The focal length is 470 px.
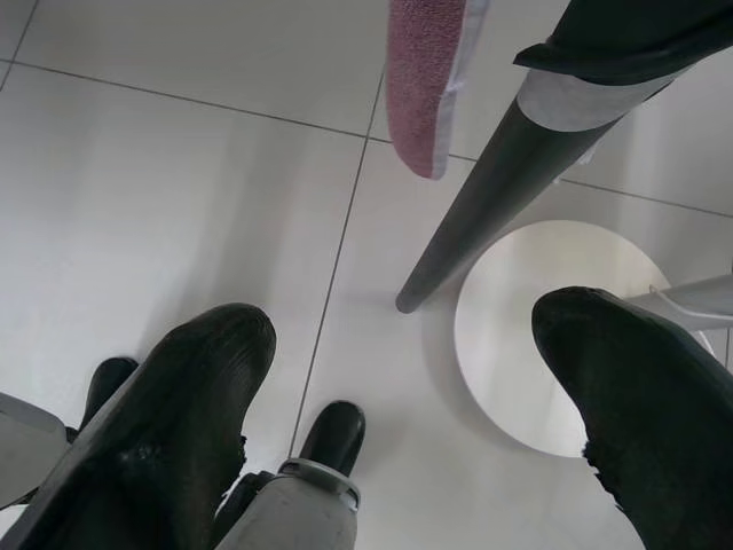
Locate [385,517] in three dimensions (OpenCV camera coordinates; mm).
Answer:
(25, 326, 607)

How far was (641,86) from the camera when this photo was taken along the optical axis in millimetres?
102

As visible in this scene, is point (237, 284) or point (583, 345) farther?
point (237, 284)

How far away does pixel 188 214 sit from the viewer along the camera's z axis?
26.50 inches

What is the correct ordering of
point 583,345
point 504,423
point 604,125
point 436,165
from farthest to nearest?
1. point 504,423
2. point 436,165
3. point 604,125
4. point 583,345

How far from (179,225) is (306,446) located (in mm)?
357

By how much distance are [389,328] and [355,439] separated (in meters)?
0.154

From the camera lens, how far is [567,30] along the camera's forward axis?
0.347ft

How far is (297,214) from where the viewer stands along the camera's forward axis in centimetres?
67.9

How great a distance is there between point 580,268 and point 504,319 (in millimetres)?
133

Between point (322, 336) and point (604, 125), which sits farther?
point (322, 336)

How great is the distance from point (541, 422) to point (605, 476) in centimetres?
58.0

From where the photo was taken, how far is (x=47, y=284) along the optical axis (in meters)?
0.646

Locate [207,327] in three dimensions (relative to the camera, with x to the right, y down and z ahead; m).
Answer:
(-0.027, 0.010, 0.079)

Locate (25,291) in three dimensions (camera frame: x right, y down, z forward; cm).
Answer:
(-47.1, 3.2, 64.2)

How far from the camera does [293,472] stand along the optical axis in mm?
298

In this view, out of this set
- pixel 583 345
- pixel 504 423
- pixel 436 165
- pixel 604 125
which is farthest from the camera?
pixel 504 423

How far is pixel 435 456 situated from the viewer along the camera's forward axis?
2.038 feet

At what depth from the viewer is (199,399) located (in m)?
0.066

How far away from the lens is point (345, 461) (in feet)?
1.964

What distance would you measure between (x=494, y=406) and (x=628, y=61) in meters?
0.567

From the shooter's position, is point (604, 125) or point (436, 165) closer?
point (604, 125)

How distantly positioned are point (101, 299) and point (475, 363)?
0.519m
